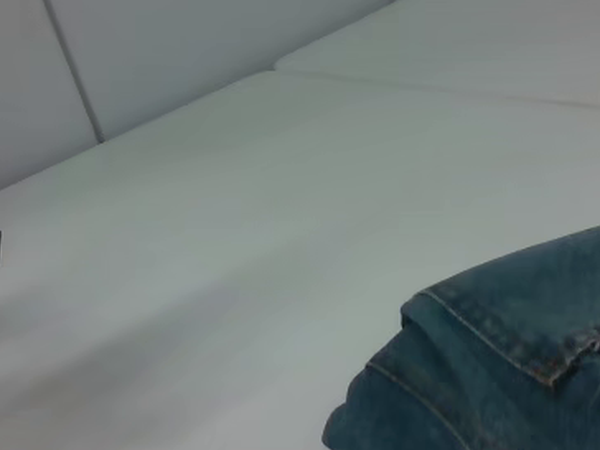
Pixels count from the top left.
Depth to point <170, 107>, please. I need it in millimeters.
994 millimeters.
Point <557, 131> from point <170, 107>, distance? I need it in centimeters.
44.2 centimeters.
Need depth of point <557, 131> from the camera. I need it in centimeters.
67.5 centimeters.
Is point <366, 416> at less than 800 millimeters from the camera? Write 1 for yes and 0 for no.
1
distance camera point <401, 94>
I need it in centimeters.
83.7 centimeters.
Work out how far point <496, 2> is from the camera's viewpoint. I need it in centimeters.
100.8 centimeters.
